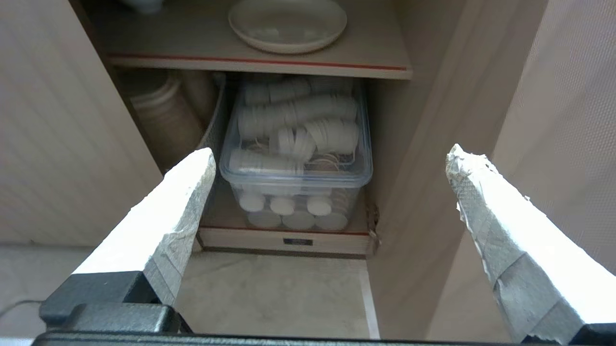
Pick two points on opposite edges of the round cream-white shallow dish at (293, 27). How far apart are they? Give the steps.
Physical span ≈ 19.7 cm
Edge pixels: (231, 27), (345, 27)
Apparent span = 345 - 231 = 114 px
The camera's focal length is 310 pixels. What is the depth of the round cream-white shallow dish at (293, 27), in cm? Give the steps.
Depth = focal length · physical span / apparent span = 310 · 19.7 / 114 = 53.6 cm
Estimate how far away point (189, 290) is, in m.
0.762
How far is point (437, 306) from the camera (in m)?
0.401
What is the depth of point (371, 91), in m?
0.750
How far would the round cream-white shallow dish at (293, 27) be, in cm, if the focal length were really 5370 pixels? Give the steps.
Depth = focal length · physical span / apparent span = 5370 · 19.7 / 114 = 928.0 cm
